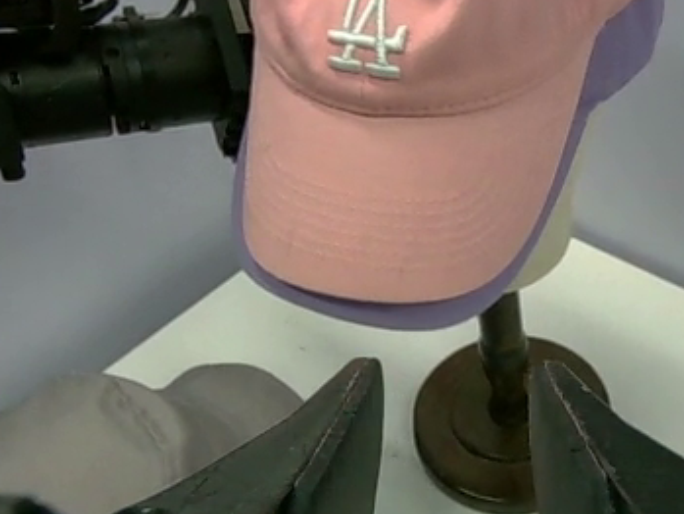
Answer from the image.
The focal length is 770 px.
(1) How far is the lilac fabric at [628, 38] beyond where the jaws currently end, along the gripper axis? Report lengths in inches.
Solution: ~8.4 in
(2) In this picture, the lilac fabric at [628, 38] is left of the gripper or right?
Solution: right
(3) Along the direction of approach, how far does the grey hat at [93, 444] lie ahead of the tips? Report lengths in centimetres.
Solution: ~8.0 cm
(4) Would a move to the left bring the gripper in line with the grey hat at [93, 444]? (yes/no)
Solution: yes
